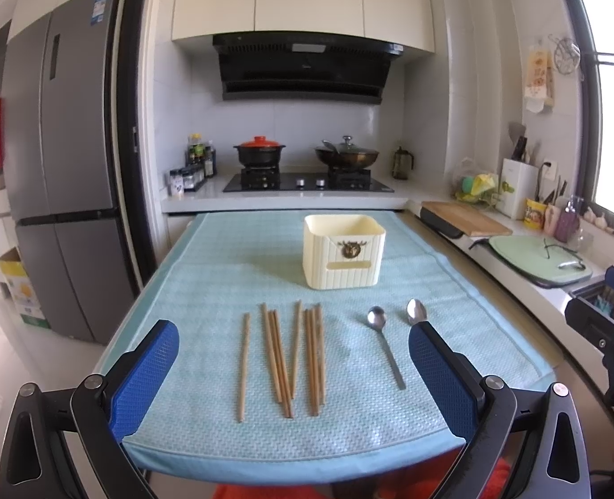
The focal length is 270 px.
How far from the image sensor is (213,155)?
138.8 cm

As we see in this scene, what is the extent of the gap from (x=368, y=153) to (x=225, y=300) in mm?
962

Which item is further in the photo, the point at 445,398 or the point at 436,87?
the point at 436,87

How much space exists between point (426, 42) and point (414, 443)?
1.52 m

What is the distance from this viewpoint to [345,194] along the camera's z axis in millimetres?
1101

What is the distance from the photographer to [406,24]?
3.053 feet

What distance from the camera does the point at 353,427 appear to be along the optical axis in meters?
0.29

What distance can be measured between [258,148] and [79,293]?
3.854ft

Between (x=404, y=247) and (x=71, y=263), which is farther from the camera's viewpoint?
(x=71, y=263)

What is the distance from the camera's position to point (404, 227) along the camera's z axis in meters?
0.95

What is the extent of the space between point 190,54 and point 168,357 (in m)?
1.61

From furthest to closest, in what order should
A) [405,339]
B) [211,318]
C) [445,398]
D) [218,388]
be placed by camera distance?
[211,318] → [405,339] → [218,388] → [445,398]

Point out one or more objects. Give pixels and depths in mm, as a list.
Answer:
- cream holder (343, 251): 546 mm
- blue cloth (205, 288): 567 mm
- chopsticks (296, 350): 415 mm

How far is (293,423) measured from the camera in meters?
0.30

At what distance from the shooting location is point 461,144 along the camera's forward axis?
109.8cm

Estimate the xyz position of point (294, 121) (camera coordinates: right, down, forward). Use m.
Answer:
(-0.067, -0.726, 1.445)

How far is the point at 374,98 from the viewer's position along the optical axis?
134.6 cm

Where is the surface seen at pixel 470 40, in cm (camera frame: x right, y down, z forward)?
(82.7, -101.0, 87.2)
